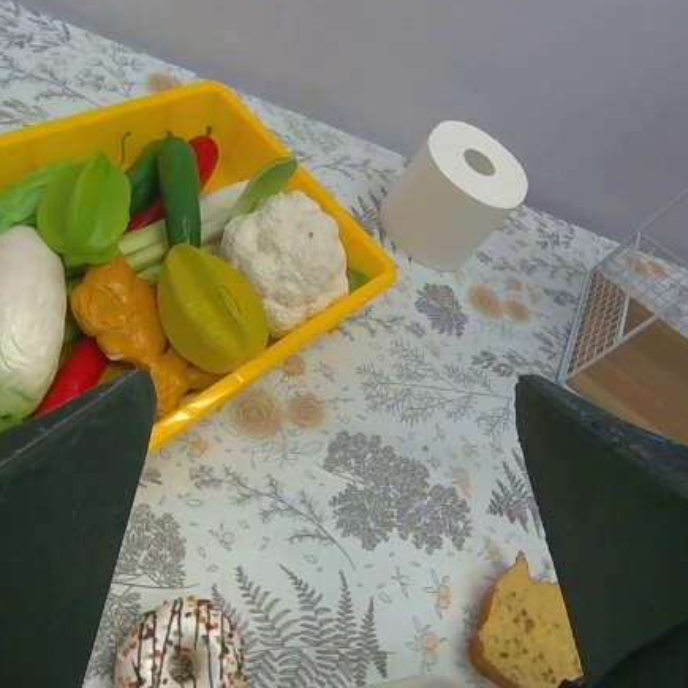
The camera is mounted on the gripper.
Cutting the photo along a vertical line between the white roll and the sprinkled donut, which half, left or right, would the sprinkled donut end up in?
Left.
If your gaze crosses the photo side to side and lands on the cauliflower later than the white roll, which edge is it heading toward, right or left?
Left.
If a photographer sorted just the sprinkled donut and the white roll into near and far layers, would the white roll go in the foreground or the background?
The background.
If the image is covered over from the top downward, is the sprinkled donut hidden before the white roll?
No.
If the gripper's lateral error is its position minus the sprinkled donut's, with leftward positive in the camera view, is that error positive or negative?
Negative.
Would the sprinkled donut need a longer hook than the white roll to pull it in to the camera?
No.
